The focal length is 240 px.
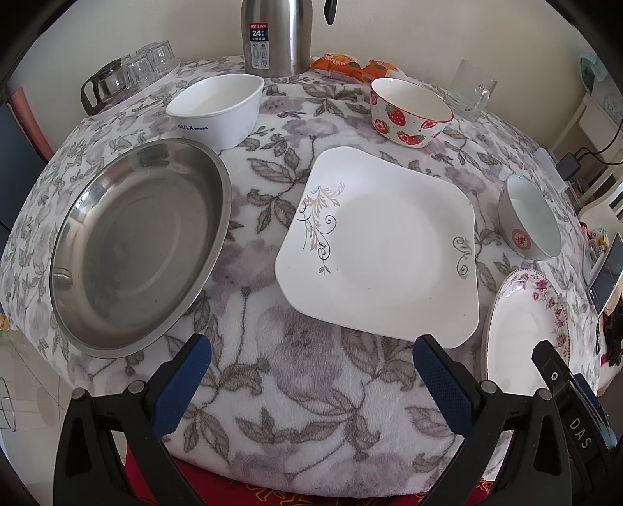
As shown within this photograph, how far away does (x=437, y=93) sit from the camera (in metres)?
0.358

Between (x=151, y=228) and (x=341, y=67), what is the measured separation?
390 millimetres

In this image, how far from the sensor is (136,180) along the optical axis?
8.78 inches

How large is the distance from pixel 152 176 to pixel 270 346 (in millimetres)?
240

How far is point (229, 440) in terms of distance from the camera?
140mm

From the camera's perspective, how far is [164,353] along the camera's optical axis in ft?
0.531

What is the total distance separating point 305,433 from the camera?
0.147 meters

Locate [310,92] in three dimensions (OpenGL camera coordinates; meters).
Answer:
(-0.001, 0.269, -0.296)

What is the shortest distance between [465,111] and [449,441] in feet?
1.694

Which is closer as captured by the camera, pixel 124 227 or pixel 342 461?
pixel 342 461

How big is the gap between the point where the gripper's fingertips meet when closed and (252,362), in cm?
6.6

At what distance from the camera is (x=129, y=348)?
130 mm

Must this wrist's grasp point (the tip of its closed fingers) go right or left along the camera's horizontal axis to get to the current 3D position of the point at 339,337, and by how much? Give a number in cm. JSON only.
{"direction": "right", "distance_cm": 2.2}

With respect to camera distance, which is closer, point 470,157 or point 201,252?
point 201,252

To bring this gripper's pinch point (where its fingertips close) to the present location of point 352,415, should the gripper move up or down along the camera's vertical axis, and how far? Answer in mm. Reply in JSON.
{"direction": "down", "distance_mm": 77}

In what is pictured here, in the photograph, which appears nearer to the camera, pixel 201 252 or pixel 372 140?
pixel 201 252

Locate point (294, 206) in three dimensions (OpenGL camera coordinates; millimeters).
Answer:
(-15, 58, -218)

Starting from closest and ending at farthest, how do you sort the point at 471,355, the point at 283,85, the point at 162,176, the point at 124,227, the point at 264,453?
the point at 264,453 → the point at 471,355 → the point at 124,227 → the point at 162,176 → the point at 283,85

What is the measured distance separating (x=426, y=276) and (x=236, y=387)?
0.599 ft

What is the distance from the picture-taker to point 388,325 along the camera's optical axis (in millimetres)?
163

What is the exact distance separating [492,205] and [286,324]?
11.64 inches

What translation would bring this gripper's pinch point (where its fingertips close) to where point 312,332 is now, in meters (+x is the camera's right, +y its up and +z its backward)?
(0.001, -0.014, -0.047)

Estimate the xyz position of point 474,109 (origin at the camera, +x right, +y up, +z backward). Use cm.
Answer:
(30.9, 29.9, -29.6)

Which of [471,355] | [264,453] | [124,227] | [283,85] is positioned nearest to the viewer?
[264,453]

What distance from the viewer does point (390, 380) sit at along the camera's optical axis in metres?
0.165

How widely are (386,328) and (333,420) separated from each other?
80 millimetres

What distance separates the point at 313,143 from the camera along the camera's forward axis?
0.837ft
